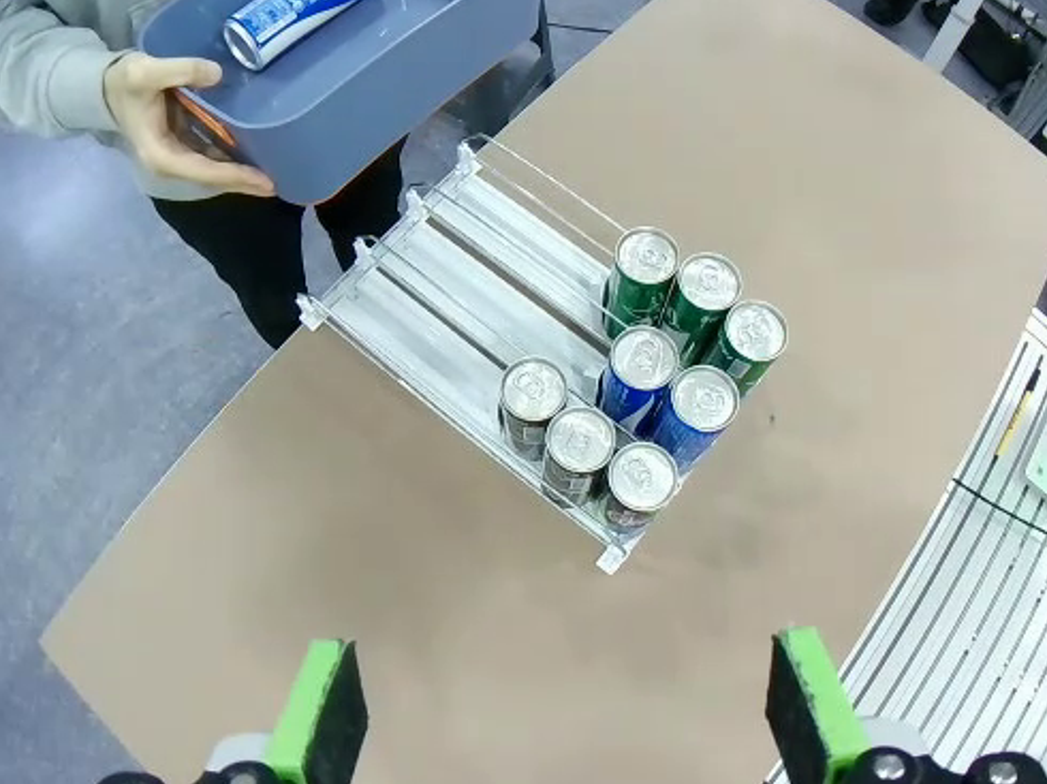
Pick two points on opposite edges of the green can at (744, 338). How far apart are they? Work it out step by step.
Physical size ≈ 4.8 cm
Edges: (725, 323), (773, 362)
Size in pixels = sqrt((773 - 725)^2 + (362 - 323)^2) = 62 px
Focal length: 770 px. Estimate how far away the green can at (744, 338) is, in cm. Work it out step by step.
Depth = focal length * physical size / size in pixels = 770 * 4.8 / 62 = 59.6 cm
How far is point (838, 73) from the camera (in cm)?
85.8
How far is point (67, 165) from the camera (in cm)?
175.7
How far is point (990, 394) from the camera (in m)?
0.733
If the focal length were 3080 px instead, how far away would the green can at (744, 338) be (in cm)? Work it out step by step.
Depth = focal length * physical size / size in pixels = 3080 * 4.8 / 62 = 238.5 cm
